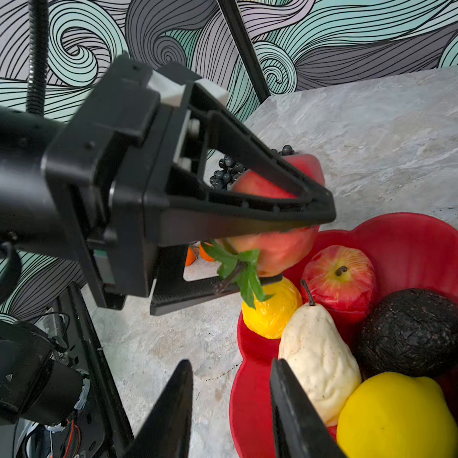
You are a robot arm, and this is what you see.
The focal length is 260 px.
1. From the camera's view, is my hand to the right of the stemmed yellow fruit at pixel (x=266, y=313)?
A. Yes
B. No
B
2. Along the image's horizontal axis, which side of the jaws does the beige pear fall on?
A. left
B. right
B
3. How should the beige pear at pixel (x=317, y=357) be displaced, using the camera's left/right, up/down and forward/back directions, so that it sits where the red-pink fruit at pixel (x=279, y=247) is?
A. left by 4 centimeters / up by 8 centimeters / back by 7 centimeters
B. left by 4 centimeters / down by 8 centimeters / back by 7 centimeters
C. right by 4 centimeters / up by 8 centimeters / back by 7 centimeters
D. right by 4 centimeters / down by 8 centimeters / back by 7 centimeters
A
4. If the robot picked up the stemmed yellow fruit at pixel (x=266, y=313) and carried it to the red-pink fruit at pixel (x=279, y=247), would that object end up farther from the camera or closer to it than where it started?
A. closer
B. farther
A
